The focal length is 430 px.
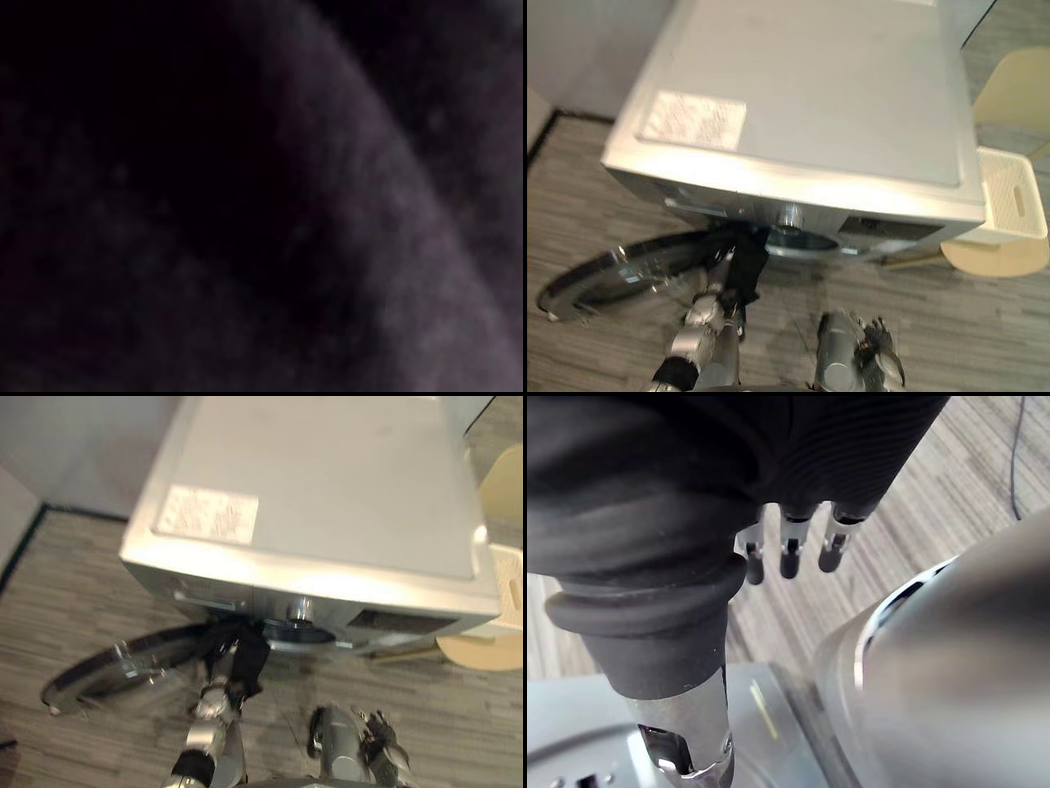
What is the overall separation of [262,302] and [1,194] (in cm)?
3.0

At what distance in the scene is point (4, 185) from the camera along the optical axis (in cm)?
4.9

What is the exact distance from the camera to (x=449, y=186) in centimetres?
5.8

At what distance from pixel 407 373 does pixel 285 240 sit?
2.3cm

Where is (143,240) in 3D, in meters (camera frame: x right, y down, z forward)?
(-0.012, 0.005, 0.047)

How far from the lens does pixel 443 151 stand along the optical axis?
6.1 centimetres

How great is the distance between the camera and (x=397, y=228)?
0.053 meters

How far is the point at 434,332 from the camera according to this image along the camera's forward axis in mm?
54

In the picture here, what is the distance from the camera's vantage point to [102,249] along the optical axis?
47 mm

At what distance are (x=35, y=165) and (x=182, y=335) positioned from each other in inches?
0.96

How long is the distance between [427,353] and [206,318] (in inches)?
1.15

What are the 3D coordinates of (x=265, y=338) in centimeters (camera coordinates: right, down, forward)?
(0.0, 1.5, 4.5)

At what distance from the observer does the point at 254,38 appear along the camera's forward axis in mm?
59

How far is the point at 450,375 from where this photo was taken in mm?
56

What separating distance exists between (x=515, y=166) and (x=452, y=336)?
26mm

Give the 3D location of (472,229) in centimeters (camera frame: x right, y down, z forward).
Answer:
(2.9, 0.5, 5.6)

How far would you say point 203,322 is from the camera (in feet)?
0.147

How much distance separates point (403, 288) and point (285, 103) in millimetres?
31
